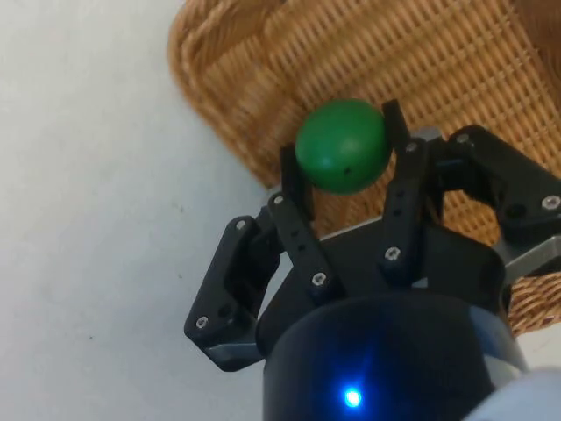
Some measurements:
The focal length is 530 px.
The depth of the surface at [190, 251] is 411 mm.
The 3D distance between the surface at [60, 107] and the surface at [71, 174] comes to 50 mm.
The depth of the surface at [71, 174] is 372 mm.
In camera coordinates, the surface at [60, 107] has a depth of 342 mm.
